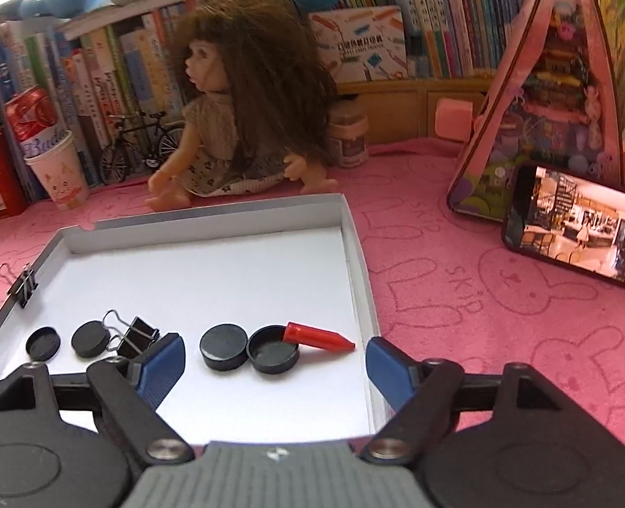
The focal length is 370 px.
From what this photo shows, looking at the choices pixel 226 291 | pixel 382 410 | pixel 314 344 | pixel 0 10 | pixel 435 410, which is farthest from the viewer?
pixel 0 10

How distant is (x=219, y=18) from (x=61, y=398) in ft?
1.157

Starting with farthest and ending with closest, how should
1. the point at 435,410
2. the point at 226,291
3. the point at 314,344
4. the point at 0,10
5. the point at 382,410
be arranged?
the point at 0,10
the point at 226,291
the point at 314,344
the point at 382,410
the point at 435,410

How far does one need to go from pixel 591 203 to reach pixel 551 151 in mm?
61

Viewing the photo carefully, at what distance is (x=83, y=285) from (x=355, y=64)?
40.5 centimetres

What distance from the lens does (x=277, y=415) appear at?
0.209m

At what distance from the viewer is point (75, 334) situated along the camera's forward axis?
0.253 meters

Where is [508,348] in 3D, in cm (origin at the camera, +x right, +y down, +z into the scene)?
(13.5, 6.4, 22.9)

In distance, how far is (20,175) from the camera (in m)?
0.473

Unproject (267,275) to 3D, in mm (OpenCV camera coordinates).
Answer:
(-37, 17, 308)

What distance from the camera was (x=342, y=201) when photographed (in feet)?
1.114

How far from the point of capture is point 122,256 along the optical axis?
34.6cm

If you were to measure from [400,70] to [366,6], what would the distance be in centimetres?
10.4

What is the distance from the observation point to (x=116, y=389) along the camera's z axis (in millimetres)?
71

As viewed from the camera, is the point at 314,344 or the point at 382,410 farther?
the point at 314,344

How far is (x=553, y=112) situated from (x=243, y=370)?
324mm

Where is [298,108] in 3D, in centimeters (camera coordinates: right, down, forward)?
(-1.2, -14.4, 35.6)

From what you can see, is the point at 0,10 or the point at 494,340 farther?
the point at 0,10

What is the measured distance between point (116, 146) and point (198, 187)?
6.95 inches

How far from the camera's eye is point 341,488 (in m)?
0.048

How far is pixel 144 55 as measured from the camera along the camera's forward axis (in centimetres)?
44.2

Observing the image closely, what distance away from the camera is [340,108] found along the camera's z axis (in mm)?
425

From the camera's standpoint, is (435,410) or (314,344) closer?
(435,410)
